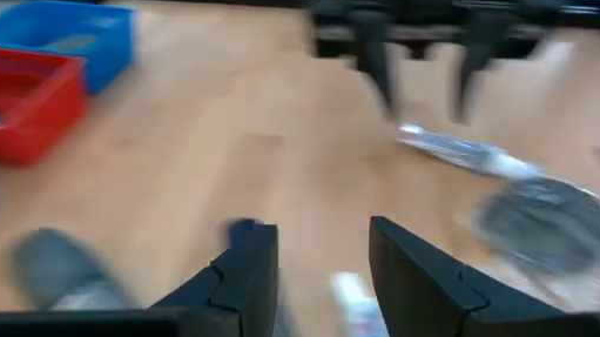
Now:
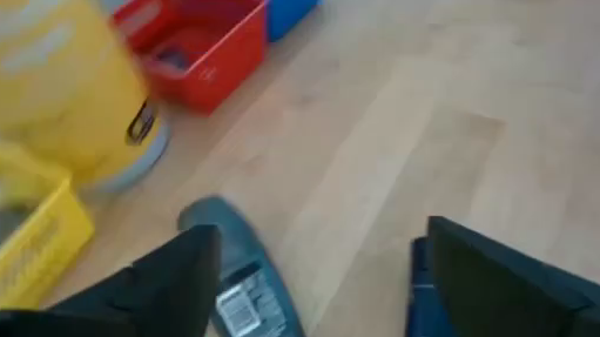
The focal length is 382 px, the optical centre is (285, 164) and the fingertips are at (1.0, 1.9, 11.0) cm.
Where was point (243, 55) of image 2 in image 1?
[62, 110]
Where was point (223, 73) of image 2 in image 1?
[43, 127]
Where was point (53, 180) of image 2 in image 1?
out of view
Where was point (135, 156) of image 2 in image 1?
out of view
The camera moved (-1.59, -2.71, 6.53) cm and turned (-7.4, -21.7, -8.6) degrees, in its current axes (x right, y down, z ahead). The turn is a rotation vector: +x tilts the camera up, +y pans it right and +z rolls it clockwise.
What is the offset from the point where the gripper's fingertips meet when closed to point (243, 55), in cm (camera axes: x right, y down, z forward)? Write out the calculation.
Match in image 1: (62, 110)
Lens distortion: small
Corrected for the turn = (62, 110) rotated by (7.4, 21.7, 8.6) degrees = (236, 49)
Parallax in x = 236 − 243 = -7 px, too small to triangulate
Depth by eye ≈ 33.0 cm
Right of the camera = (x − centre x) × depth ÷ focal length = (243 − 285) × 33.0 ÷ 382 = -3.6 cm
Down from the camera = (y − centre y) × depth ÷ focal length = (55 − 164) × 33.0 ÷ 382 = -9.4 cm
Offset = (right, down, depth) − fingertips = (-3.6, -9.4, 33.0) − (1.0, 1.9, 11.0) = (-4.6, -11.3, 22.0) cm
Between the fingers? no
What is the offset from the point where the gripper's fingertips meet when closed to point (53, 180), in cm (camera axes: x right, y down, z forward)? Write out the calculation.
Match in image 1: out of view, so can't triangulate
Depth by eye ≈ 23.6 cm
Right of the camera ≈ -14.5 cm
Down from the camera ≈ 1.0 cm
Offset = (right, down, depth) − fingertips = (-14.5, 1.0, 23.6) − (1.0, 1.9, 11.0) = (-15.5, -0.9, 12.6) cm
Between the fingers? no
